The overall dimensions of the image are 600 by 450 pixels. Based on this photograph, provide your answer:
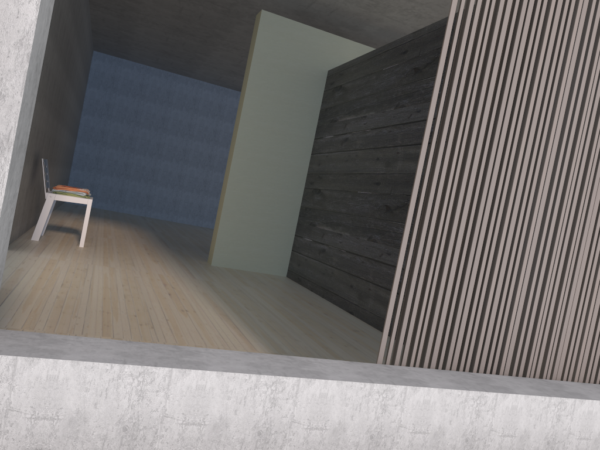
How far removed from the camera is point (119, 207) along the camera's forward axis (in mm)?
9687

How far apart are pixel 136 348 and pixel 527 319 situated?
4.47ft

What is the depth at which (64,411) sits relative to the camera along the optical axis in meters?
1.16

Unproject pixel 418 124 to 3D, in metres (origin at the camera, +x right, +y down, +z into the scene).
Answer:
(0.80, -0.68, 3.54)

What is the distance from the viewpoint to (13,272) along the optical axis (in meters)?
3.05

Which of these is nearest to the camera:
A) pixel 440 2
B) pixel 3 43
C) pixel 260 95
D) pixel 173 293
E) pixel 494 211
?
pixel 3 43

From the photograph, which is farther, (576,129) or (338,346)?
(338,346)

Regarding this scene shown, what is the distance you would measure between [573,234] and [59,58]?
4.58 m

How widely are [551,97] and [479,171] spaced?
1.29 feet

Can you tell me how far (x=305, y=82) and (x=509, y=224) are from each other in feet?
12.2

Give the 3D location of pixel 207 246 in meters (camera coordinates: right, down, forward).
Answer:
(-1.19, 0.28, 6.70)

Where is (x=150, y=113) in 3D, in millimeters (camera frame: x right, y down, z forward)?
(-2790, -2088, 9722)

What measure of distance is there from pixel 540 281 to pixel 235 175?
3.57 meters

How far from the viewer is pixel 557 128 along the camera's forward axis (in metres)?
1.86

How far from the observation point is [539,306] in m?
1.92

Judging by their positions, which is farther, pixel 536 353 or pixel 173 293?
pixel 173 293

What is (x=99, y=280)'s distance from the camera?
131 inches

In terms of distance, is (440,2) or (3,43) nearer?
(3,43)

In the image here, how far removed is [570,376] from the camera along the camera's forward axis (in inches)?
78.4

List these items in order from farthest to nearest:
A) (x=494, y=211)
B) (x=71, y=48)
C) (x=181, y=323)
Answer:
(x=71, y=48) > (x=181, y=323) > (x=494, y=211)

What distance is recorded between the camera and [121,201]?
9.69 meters

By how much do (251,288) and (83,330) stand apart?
202 centimetres

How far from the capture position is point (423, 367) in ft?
5.75
